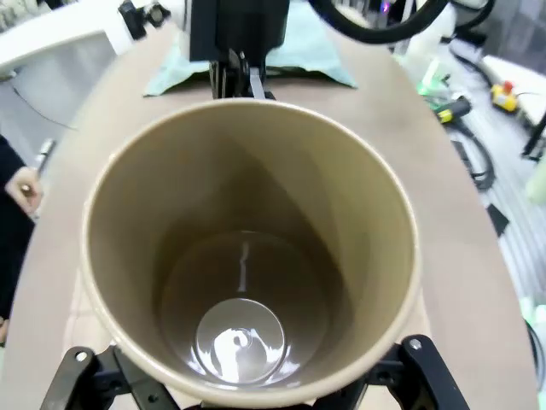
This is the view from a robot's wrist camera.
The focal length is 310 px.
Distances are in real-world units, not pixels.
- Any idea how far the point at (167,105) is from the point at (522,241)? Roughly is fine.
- 72 centimeters.
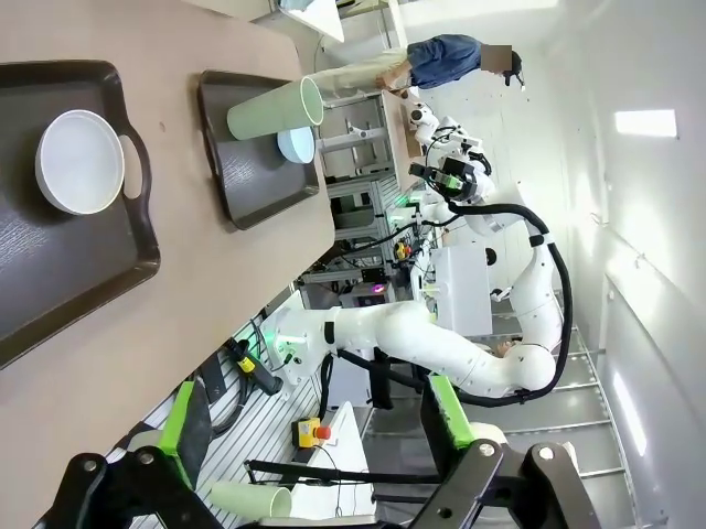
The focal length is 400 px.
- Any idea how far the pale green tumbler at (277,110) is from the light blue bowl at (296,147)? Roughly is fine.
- 19 centimeters.
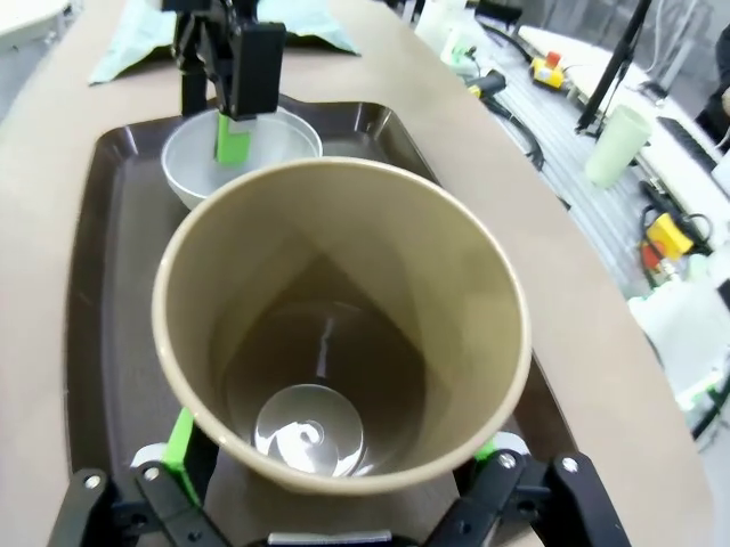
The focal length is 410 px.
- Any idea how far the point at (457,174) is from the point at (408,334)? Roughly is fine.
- 29 centimeters.
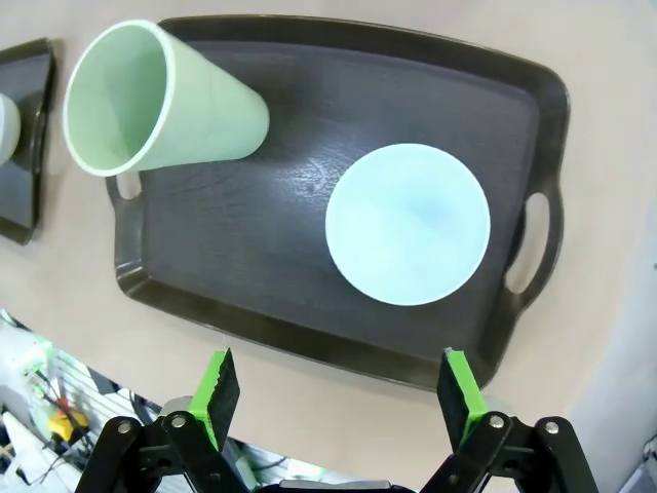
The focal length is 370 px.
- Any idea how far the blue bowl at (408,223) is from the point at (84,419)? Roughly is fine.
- 88 centimeters.
